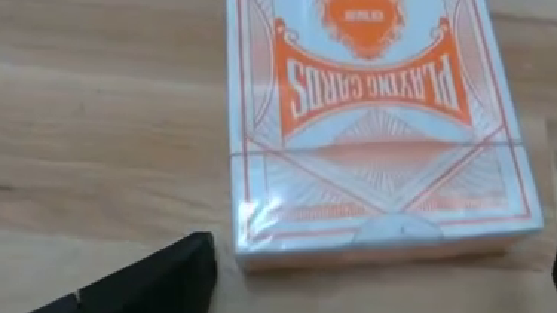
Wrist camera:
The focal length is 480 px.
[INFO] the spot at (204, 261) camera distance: 101 mm
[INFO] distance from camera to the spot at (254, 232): 94 mm
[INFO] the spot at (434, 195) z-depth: 96 mm
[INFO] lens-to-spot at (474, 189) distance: 97 mm
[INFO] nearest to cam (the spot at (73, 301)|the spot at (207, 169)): The spot at (73, 301)
